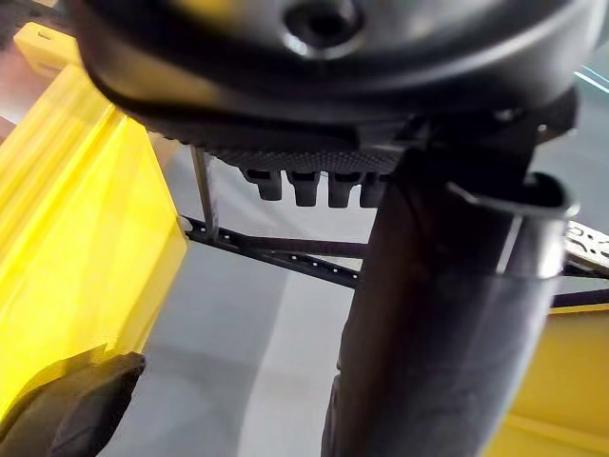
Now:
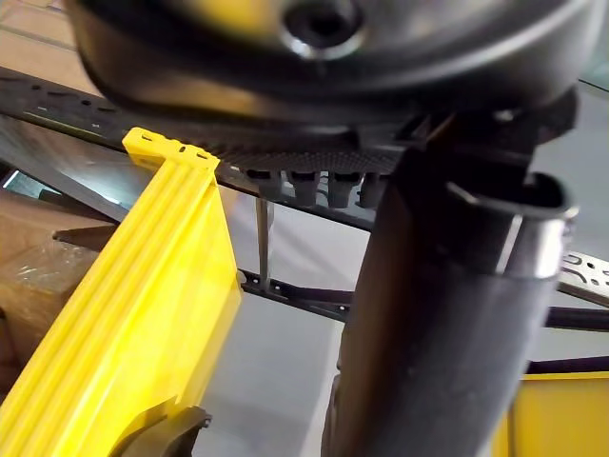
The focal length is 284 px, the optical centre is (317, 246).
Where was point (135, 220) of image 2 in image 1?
[23, 136]
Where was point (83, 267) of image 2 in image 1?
out of view
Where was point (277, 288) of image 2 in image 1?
[226, 237]
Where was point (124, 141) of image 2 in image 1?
[16, 37]
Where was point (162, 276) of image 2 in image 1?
[60, 205]
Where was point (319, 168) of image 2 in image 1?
on the gripper
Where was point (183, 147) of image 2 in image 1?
hidden
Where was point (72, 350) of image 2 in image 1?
out of view
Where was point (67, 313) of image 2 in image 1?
out of view
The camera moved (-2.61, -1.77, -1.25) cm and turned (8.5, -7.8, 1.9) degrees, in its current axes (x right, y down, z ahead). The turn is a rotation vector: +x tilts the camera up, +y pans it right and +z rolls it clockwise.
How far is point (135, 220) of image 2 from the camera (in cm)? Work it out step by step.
In image 1: (23, 136)
Lens distortion: too large to triangulate
Depth by eye ≈ 25.4 cm
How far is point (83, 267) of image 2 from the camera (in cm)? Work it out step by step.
In image 1: out of view, so can't triangulate
Depth by eye ≈ 37.4 cm
